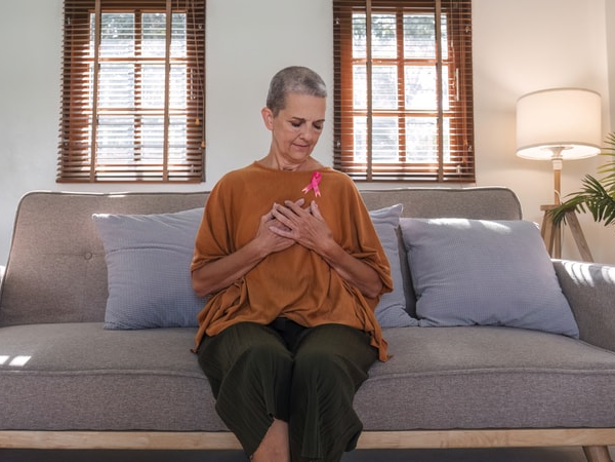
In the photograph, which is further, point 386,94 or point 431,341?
point 386,94

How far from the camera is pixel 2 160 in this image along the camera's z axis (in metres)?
3.52

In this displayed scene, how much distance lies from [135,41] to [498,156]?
246 cm

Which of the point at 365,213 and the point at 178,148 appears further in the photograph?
the point at 178,148

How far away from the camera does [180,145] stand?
3.59 m

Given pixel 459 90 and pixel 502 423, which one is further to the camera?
pixel 459 90

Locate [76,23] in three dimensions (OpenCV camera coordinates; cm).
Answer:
(-149, -133, 358)

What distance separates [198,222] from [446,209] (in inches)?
36.8

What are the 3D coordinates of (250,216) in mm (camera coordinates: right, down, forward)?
(-153, -40, 1512)

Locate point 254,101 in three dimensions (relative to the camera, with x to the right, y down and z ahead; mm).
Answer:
(-340, -832, 3622)

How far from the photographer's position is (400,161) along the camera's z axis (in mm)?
3677

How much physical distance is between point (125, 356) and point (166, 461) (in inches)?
20.4

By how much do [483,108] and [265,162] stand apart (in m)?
2.50

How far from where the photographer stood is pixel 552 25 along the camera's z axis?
12.3ft

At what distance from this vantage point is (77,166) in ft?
11.6

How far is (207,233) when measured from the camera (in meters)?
1.50

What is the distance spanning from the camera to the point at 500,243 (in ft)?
6.30

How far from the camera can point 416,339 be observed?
5.35ft

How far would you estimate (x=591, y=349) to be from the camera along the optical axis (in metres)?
1.56

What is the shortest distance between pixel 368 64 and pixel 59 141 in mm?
2032

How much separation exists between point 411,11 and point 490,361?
2897 mm
